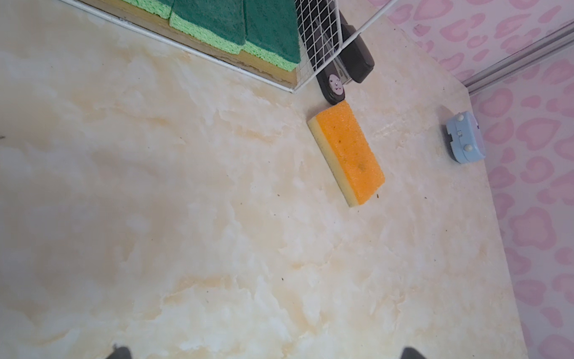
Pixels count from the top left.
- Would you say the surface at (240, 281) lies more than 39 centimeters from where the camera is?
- no
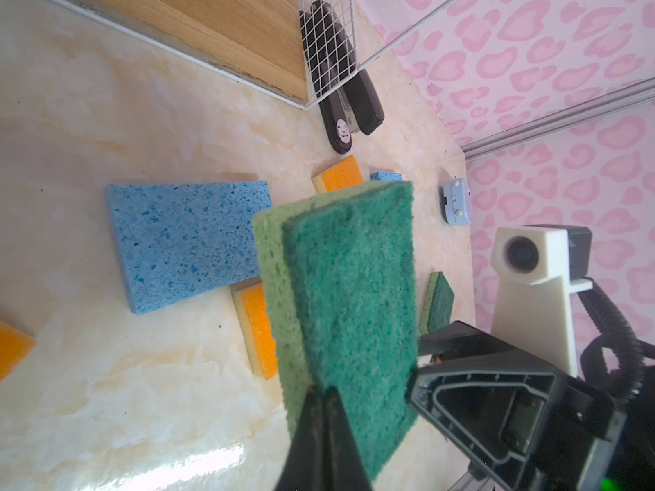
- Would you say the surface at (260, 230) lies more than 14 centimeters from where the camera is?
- no
